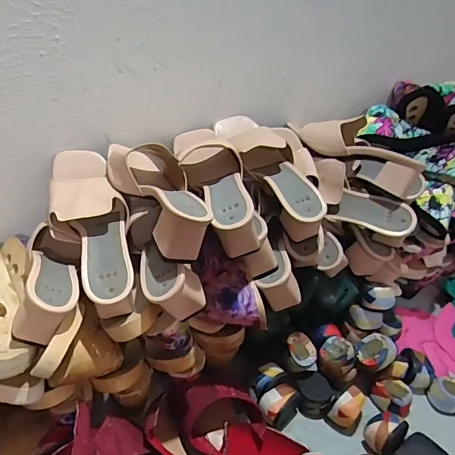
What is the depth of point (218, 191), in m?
0.57
